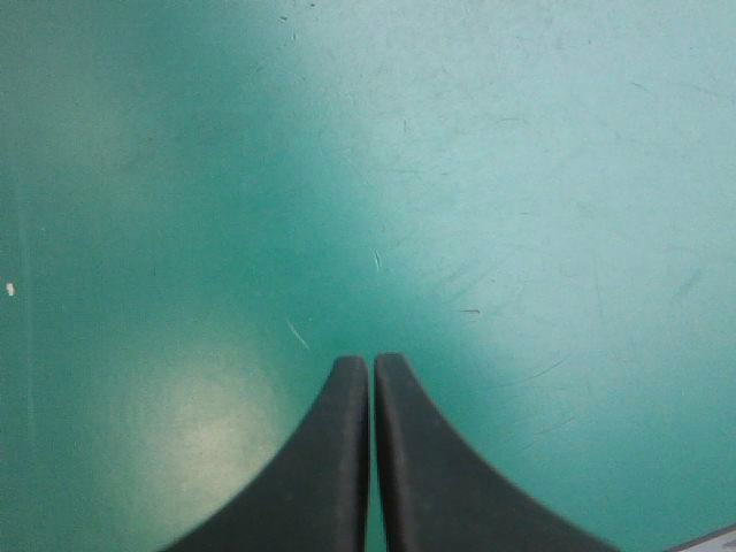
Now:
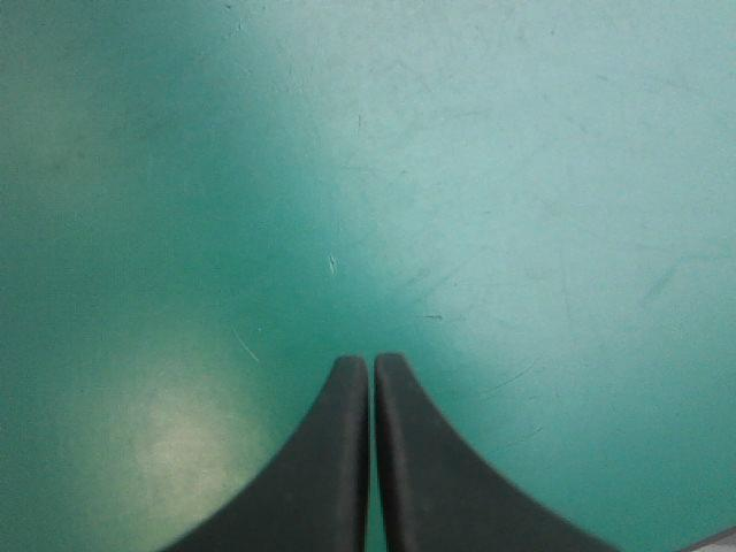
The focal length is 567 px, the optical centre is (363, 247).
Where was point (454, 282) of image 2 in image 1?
[492, 278]
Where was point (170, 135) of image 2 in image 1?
[229, 138]
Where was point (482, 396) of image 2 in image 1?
[516, 384]
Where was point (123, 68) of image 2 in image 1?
[187, 76]
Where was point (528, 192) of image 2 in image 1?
[563, 194]
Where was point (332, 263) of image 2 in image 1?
[377, 259]
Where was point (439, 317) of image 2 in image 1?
[477, 311]
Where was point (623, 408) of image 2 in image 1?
[651, 399]
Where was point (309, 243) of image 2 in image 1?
[356, 239]
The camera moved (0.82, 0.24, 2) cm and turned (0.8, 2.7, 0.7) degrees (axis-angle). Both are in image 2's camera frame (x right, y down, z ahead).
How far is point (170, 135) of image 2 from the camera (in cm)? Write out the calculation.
In image 1: (229, 138)
Lens distortion: small
With the camera's turn undone = (229, 138) rotated by (-0.8, -2.7, -0.7) degrees = (200, 147)
Shift in x = 200 - 170 = 30 px
Pixels from centre = 200 - 363 = -163 px
Depth = (focal length · move right - pixels from centre · move ahead) / shift = (567 · 0.82 - (-163) · 2) / 30 = (464.94 - (-326)) / 30 = 790.94 / 30 = 26.4 cm
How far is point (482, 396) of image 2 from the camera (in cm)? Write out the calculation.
In image 1: (516, 384)
Lens distortion: small
With the camera's turn undone = (516, 384) rotated by (-0.8, -2.7, -0.7) degrees = (490, 389)
Shift in x = 490 - 482 = 8 px, too small to triangulate
Depth ≈ 24.6 cm
